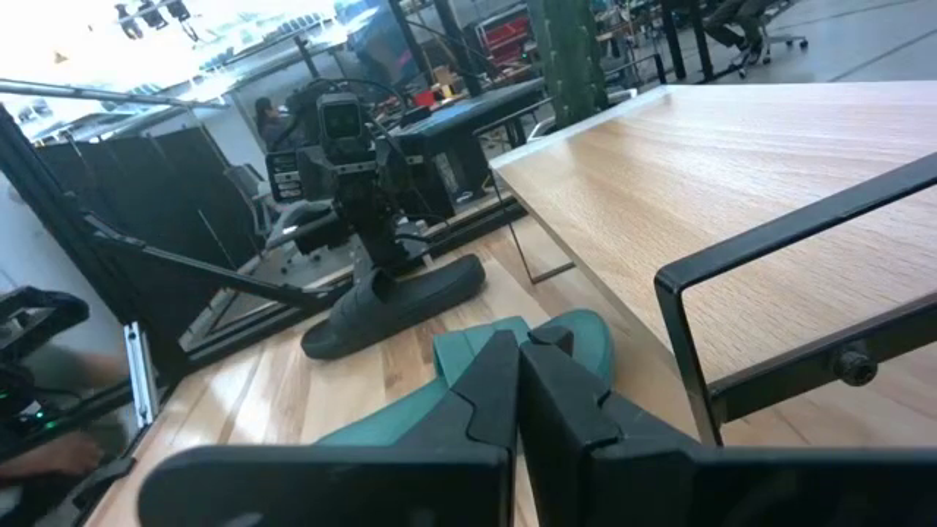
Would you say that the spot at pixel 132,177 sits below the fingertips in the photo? no
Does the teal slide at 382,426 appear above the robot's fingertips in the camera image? no
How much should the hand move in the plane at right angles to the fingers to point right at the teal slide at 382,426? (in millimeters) left by 80 mm; down by 191 mm
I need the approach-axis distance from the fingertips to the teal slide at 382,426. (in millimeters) 207 mm
